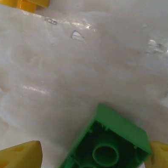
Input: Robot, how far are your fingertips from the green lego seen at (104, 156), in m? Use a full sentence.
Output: The Euclidean distance from the gripper fingertips to the green lego seen at (104, 156) is 0.011 m.
